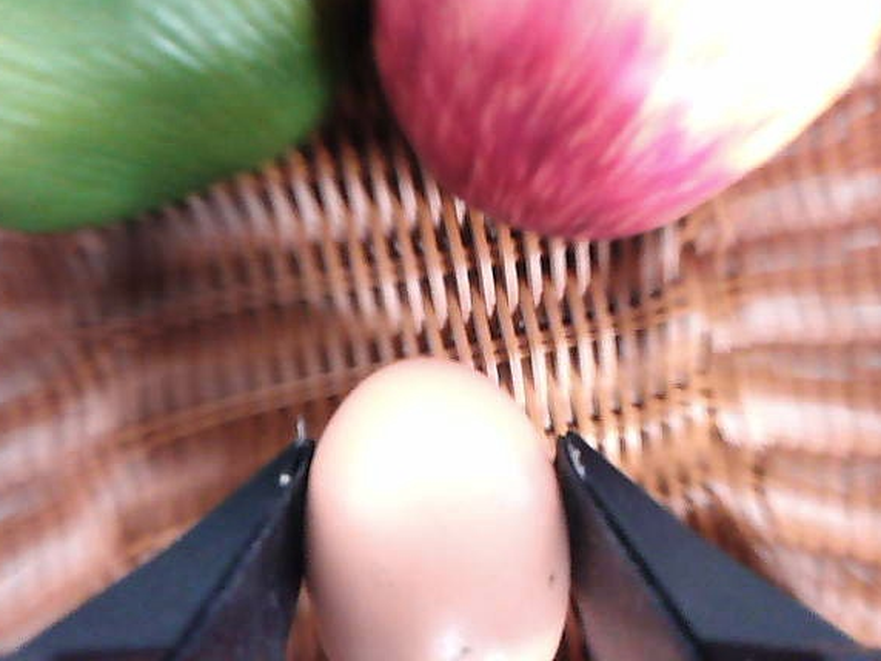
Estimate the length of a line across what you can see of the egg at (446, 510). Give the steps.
True size ≈ 3.9 cm
Opposite edges: (307, 510), (561, 510)
Size in the image = 561 − 307 = 254 px
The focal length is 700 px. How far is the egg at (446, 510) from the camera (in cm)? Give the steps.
Distance from the camera = focal length × true size / size in the image = 700 × 3.9 / 254 = 10.7 cm
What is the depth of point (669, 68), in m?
0.081
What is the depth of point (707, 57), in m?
0.081
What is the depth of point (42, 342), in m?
0.134
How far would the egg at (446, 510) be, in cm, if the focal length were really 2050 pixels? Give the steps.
Distance from the camera = focal length × true size / size in the image = 2050 × 3.9 / 254 = 31.5 cm
